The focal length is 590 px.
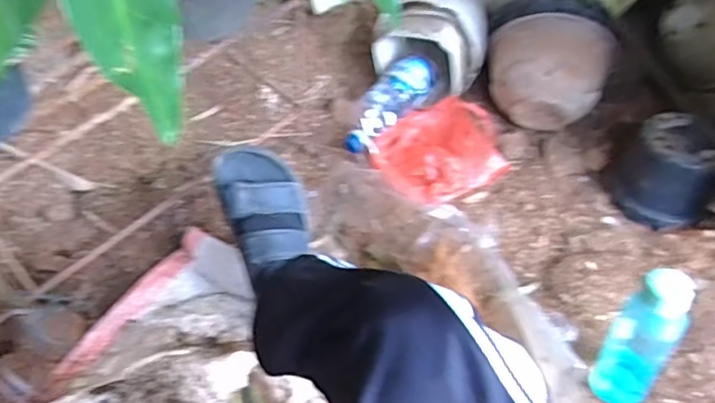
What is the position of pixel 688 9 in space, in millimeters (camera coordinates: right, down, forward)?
(597, -344, 1109)

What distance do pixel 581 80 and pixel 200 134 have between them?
2.235ft

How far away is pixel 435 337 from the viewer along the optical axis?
34.1 cm

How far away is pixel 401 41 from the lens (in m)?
1.115

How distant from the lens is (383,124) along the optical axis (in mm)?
1054

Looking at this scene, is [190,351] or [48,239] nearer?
[190,351]

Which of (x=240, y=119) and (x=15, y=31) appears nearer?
(x=15, y=31)

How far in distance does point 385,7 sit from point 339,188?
41.2 centimetres

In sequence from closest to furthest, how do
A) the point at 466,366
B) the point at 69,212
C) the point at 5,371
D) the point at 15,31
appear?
the point at 466,366 → the point at 15,31 → the point at 5,371 → the point at 69,212

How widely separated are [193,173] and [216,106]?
0.168m

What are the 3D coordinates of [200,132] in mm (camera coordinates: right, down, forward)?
(-296, -127, 1127)

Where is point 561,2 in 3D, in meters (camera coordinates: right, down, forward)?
(0.345, -0.334, 1.039)

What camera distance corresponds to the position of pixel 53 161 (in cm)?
103.8

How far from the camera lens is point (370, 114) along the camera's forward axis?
3.588 feet

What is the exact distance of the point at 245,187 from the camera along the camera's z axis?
0.782 metres

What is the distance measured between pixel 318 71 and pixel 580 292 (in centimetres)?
65.0

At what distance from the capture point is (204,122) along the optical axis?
113.7 cm

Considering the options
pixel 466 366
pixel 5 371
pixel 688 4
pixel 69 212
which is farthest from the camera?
pixel 688 4

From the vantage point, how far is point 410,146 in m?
1.061

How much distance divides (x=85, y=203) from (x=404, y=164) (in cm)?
54.2

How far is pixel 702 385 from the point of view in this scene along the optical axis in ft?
2.634

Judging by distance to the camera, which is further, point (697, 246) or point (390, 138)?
point (390, 138)

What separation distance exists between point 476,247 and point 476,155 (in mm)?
243
